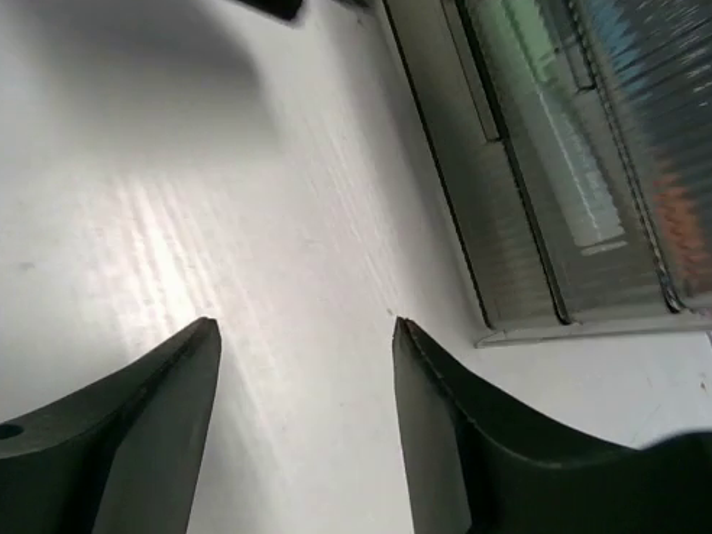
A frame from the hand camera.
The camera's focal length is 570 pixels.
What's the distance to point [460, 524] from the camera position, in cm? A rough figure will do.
I'd estimate 8 centimeters.

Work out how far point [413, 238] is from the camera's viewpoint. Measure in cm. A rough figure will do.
Maybe 29 centimeters.

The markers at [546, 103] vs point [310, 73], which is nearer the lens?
The markers at [546, 103] is closer.

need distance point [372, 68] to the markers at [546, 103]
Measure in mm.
104 millimeters or so.

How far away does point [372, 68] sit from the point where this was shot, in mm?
Depth: 295 millimeters.

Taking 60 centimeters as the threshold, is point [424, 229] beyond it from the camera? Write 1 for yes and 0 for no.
0

